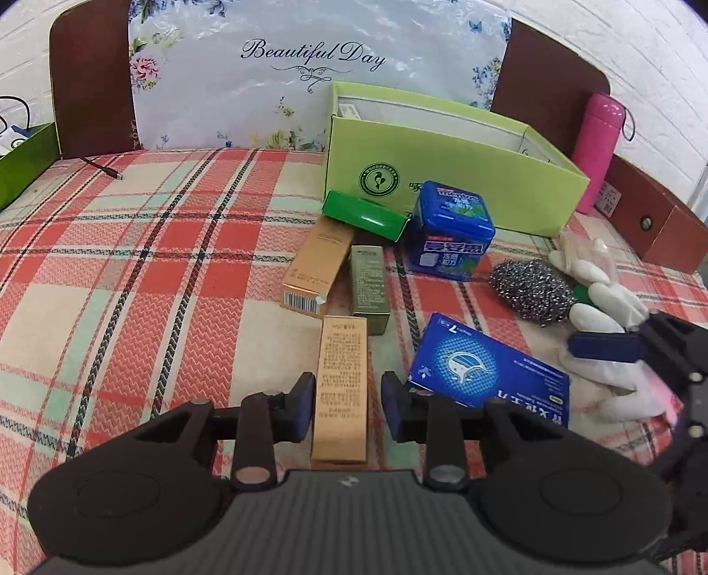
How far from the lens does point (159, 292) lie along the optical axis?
0.20 meters

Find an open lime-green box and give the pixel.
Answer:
(443, 177)

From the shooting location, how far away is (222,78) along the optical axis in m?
0.32

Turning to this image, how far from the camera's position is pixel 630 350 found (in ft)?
0.48

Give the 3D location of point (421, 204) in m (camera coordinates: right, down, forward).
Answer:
(0.054, -0.071, 0.235)

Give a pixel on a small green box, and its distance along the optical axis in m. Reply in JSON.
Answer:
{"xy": [363, 215], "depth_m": 0.231}

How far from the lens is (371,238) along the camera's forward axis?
0.27 metres

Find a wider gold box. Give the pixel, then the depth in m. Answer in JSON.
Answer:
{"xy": [317, 266], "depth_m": 0.210}

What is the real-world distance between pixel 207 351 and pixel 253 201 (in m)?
0.16

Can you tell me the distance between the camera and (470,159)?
0.26 metres

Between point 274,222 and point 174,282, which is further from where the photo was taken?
point 274,222

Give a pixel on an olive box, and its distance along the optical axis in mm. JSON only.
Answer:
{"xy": [370, 283], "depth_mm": 206}

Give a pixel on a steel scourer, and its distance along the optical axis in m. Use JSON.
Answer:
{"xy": [529, 288], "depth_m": 0.223}

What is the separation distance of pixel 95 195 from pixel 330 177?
10.36 inches

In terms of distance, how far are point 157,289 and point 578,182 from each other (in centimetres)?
40.0

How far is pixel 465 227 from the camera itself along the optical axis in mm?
218

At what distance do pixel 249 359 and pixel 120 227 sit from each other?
7.43 inches

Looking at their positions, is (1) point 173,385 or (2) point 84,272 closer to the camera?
(1) point 173,385

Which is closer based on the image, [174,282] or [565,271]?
[174,282]

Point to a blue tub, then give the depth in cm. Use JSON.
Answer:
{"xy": [452, 235], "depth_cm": 22.3}

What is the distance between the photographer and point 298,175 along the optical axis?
0.33m

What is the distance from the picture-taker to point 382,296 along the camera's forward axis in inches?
7.89

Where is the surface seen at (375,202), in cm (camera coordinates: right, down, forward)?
(2.4, -9.0, 29.8)
